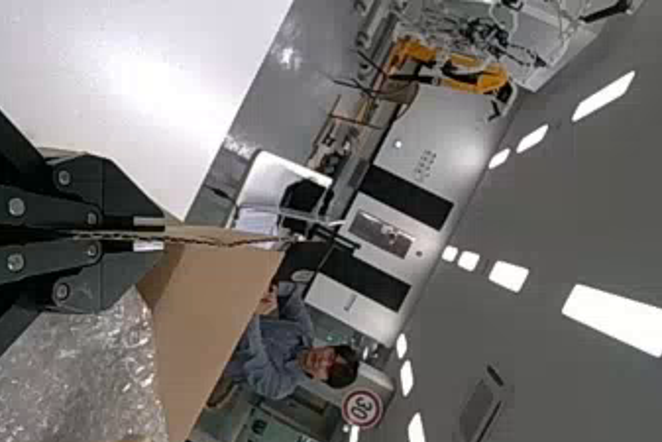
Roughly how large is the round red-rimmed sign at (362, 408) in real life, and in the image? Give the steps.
True size ≈ 44.4 cm
Opposite edges: (342, 408), (382, 408)
Apparent size = 382 - 342 = 40 px
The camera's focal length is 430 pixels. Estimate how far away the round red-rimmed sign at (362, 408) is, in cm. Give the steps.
Distance = focal length * true size / apparent size = 430 * 44.4 / 40 = 477.3 cm
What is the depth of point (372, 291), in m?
10.684
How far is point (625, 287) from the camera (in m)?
2.890
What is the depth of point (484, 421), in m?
3.845
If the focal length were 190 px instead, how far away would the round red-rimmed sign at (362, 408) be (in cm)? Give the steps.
Distance = focal length * true size / apparent size = 190 * 44.4 / 40 = 210.9 cm
